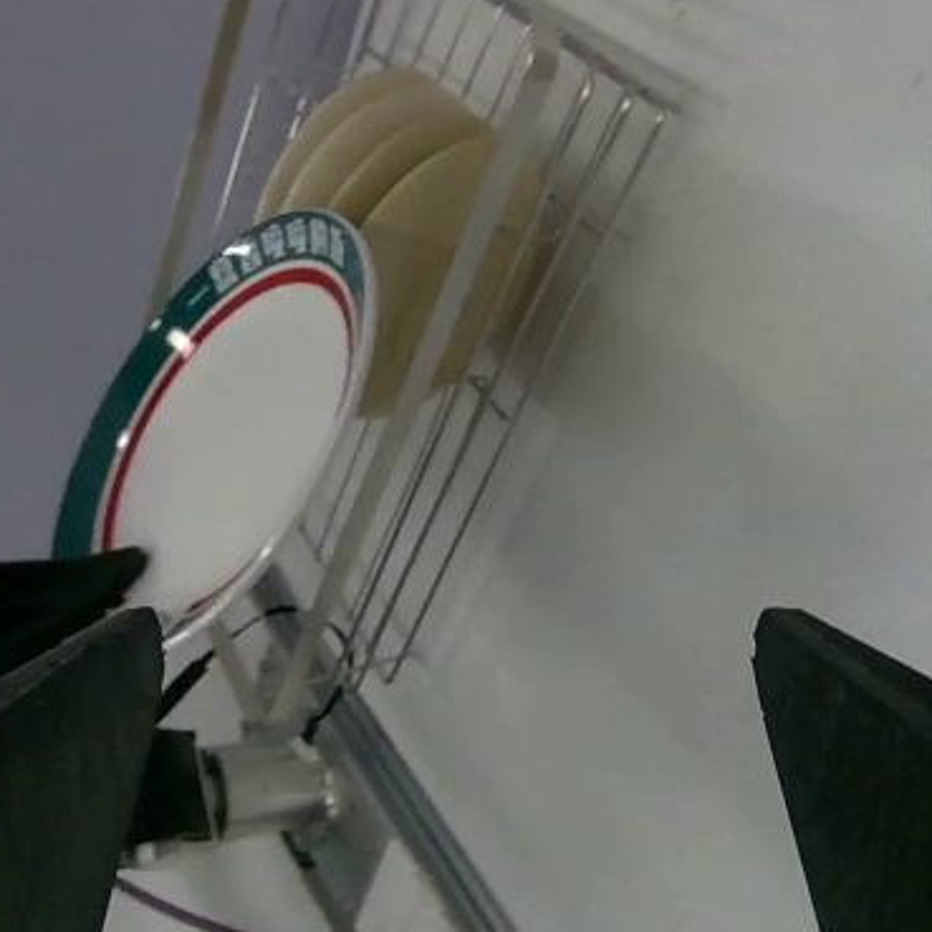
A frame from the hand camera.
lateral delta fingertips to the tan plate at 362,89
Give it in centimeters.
4.3 cm to the left.
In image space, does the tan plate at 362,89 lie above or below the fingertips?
Above.
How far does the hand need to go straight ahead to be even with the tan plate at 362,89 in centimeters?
Approx. 35.4 cm.
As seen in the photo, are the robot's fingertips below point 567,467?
Yes.
